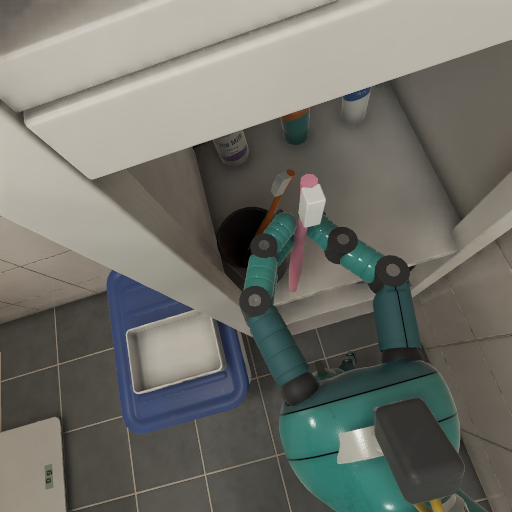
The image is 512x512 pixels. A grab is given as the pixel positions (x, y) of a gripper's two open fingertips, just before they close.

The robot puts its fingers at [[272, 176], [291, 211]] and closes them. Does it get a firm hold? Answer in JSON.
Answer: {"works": true}

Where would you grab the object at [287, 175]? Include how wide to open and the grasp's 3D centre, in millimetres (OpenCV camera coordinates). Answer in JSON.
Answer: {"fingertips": [[263, 189], [304, 194]], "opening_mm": 42, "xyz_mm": [28, -64, 345]}

